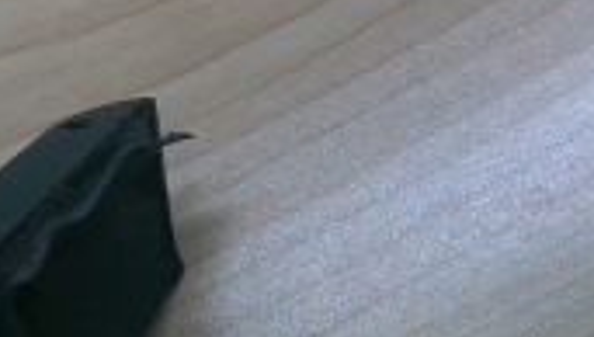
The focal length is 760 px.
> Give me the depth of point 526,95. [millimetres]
113 millimetres
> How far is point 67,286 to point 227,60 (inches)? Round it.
2 inches
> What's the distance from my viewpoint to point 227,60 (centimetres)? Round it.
12 centimetres
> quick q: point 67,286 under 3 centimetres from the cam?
no
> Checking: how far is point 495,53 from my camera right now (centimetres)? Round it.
12 centimetres
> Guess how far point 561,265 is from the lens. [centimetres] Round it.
10 centimetres
